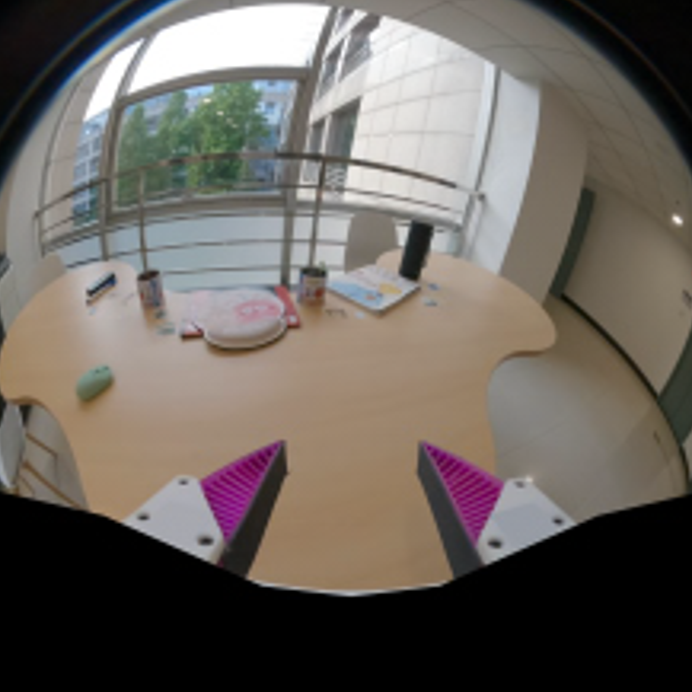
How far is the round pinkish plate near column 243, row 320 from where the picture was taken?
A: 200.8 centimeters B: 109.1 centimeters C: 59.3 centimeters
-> C
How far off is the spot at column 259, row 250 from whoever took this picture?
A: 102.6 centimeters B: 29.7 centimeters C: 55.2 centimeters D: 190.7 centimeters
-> D
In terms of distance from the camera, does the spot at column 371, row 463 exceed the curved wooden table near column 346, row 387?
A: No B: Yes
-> A
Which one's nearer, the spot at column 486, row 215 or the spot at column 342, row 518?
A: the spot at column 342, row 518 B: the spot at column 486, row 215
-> A
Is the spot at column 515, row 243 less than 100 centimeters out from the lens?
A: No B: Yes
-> A
